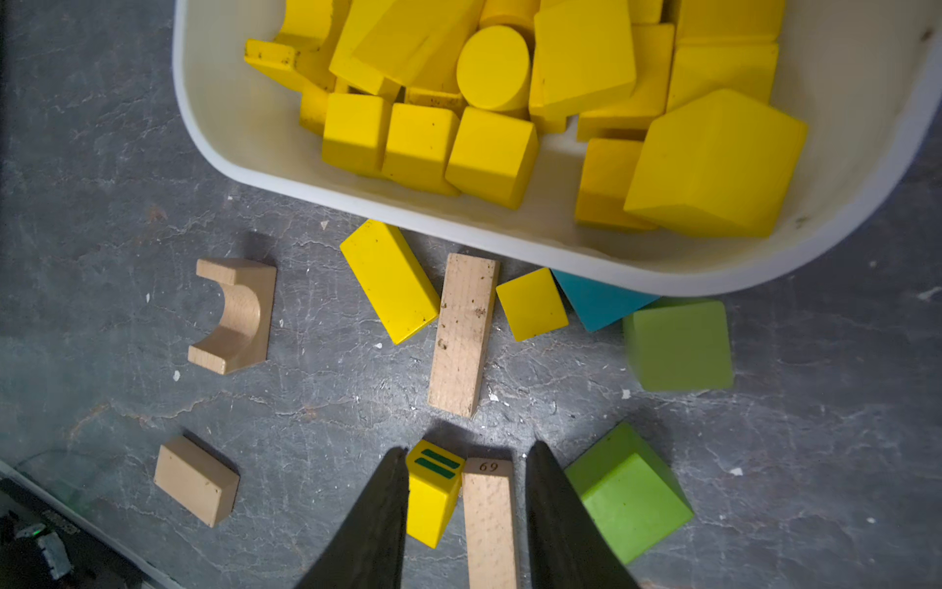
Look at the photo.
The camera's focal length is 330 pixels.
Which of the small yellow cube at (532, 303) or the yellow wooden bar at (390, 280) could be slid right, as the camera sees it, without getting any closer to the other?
the small yellow cube

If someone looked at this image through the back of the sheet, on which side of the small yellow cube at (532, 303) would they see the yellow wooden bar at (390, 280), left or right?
right

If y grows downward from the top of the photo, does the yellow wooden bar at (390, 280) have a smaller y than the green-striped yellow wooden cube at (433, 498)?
yes

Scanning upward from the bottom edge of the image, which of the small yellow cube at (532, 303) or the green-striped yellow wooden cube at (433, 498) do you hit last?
the small yellow cube

